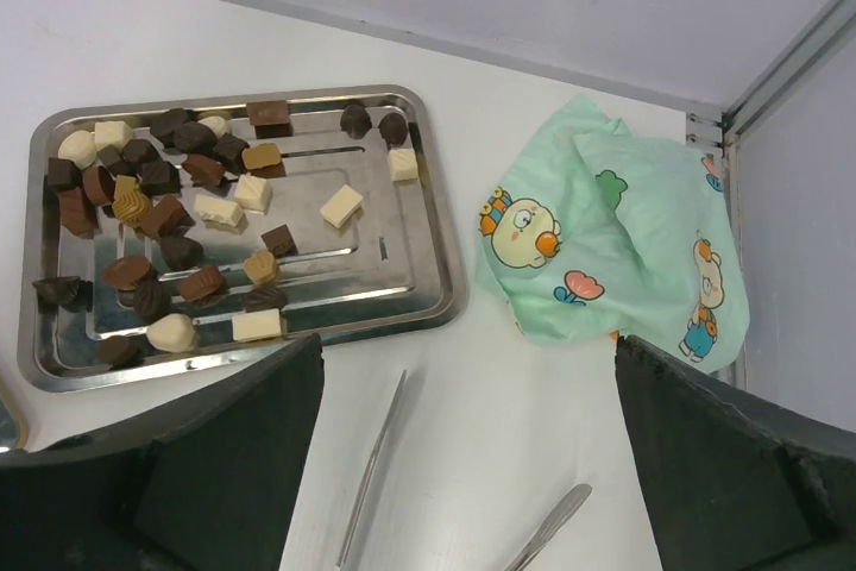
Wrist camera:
Operator: If a vertical line through the gripper splits the frame and I delete the piece lacking the cream cube at (x=340, y=207), is it the right or left piece that gets deleted?
Robot: right
Operator: If the gripper's lateral error is its position minus the cream cube at (x=340, y=207)'s, with leftward positive in the camera view, is that error negative or positive?
Robot: negative
